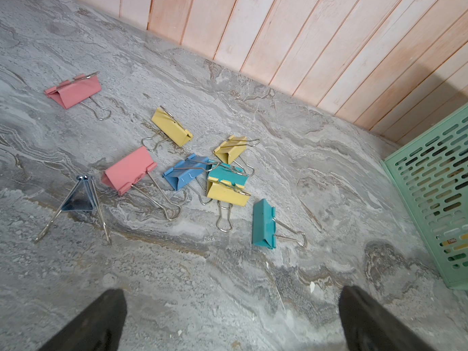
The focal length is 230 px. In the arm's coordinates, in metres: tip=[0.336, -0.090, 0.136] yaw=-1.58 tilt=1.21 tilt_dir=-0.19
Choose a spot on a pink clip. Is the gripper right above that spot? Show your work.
Pink clip: at (126, 173)
Where the gripper would land: (166, 331)
Gap right in the picture ≈ -0.065 m
Gap up in the picture ≈ 0.116 m
Picture right, in the arm's axes = (cos(yaw), sin(yaw)) = (cos(-1.58), sin(-1.58)) = (-0.009, -1.000)
Picture up, in the arm's axes = (-sin(yaw), cos(yaw)) = (1.000, -0.009)
Move = gap right × picture right + gap up × picture up = -0.065 × (-0.009, -1.000) + 0.116 × (1.000, -0.009) = (0.117, 0.064) m
New position = tip + move = (0.336, -0.090) + (0.117, 0.064) = (0.453, -0.026) m
Distance to move = √(0.117² + 0.064²) = 0.133 m
Lined up (within 0.02 m)? 0.133 ≥ 0.02, so no
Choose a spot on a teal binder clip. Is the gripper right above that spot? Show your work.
Teal binder clip: at (263, 224)
Where the gripper would land: (166, 331)
Gap right in the picture ≈ 0.088 m
Gap up in the picture ≈ 0.097 m
Picture right, in the arm's axes = (cos(yaw), sin(yaw)) = (cos(-1.58), sin(-1.58)) = (-0.009, -1.000)
Picture up, in the arm's axes = (-sin(yaw), cos(yaw)) = (1.000, -0.009)
Move = gap right × picture right + gap up × picture up = 0.088 × (-0.009, -1.000) + 0.097 × (1.000, -0.009) = (0.096, -0.089) m
New position = tip + move = (0.336, -0.090) + (0.096, -0.089) = (0.432, -0.179) m
Distance to move = √(0.096² + (-0.089)²) = 0.131 m
Lined up (within 0.02 m)? 0.131 ≥ 0.02, so no
